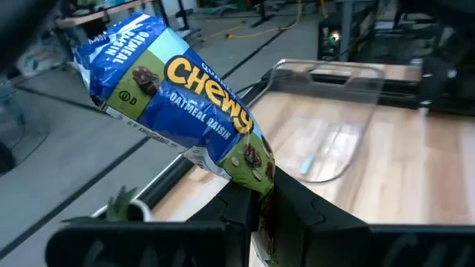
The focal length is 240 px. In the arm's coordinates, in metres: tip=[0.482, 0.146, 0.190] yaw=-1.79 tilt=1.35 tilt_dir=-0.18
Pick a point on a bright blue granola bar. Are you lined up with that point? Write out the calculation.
Bright blue granola bar: pixel (185, 96)
Going straight down, the gripper lands at: (261, 178)
Offset right in the picture ≈ -0.019 m
Offset up in the picture ≈ -0.016 m (measured parallel to the ground, though from here the point appears above the landing spot)
Picture right, in the arm's axes = (cos(yaw), sin(yaw)) = (cos(-1.79), sin(-1.79)) = (-0.217, -0.976)
Picture up, in the arm's axes = (-sin(yaw), cos(yaw)) = (0.976, -0.217)
Move = offset right × picture right + offset up × picture up = -0.019 × (-0.217, -0.976) + (-0.016) × (0.976, -0.217) = (-0.011, 0.022) m
Goal = tip + move = (0.482, 0.146) + (-0.011, 0.022) = (0.471, 0.168) m
Distance to move = √((-0.011)² + 0.022²) = 0.025 m
Lined up (within 0.02 m)? 0.025 ≥ 0.02, so no
